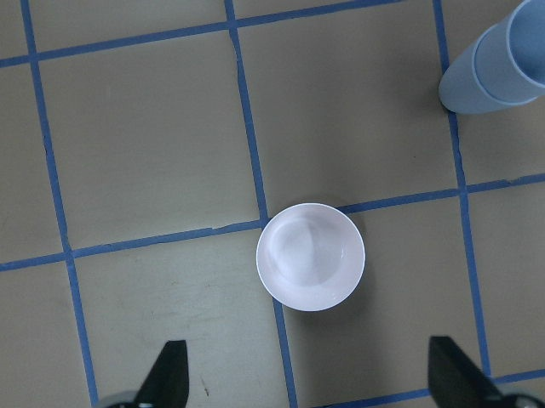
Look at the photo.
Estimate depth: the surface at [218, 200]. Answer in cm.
47.1 cm
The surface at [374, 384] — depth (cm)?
48.1 cm
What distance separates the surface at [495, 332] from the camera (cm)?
47.8 cm
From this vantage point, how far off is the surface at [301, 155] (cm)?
47.0 cm
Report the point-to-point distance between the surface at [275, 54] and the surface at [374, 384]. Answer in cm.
41.5 cm
